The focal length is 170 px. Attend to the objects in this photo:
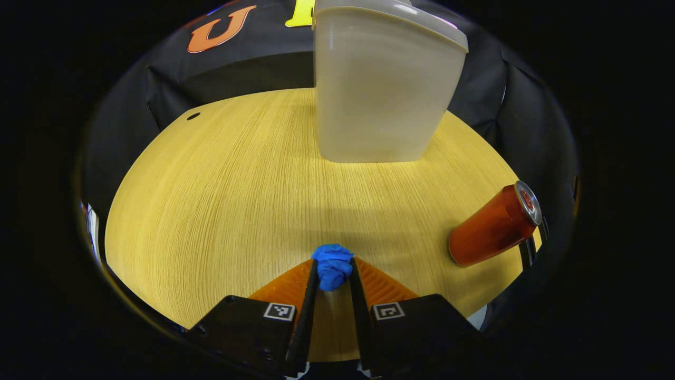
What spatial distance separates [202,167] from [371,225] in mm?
276

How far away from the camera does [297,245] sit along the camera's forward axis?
154 mm

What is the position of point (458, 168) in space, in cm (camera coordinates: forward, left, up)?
(25.0, -22.8, 4.9)

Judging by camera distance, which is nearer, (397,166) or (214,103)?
(397,166)

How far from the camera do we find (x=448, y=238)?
165 mm

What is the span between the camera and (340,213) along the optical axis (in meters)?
0.181

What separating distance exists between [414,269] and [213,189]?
0.885ft

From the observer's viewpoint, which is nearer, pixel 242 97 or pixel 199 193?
pixel 199 193

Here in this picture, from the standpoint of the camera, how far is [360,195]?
198 millimetres

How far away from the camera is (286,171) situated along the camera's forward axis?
8.47 inches

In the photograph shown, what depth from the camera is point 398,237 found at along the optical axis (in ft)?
0.544

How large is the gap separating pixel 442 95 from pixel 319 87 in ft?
0.487

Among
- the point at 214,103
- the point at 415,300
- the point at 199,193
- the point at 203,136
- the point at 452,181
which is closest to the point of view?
the point at 415,300

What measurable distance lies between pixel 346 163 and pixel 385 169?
0.184ft

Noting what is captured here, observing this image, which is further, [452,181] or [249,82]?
[249,82]

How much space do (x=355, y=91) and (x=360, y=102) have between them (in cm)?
1.6

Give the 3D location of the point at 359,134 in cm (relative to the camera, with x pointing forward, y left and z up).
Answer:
(19.1, -2.8, 7.9)

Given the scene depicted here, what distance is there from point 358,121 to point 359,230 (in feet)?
0.451

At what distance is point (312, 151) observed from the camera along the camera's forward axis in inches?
9.62

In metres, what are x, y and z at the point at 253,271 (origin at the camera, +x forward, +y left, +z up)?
(0.131, 0.080, -0.087)

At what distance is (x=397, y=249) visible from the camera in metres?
0.156

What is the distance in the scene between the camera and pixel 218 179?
0.197m

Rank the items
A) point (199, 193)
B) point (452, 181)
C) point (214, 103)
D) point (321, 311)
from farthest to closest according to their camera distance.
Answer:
point (214, 103)
point (452, 181)
point (199, 193)
point (321, 311)
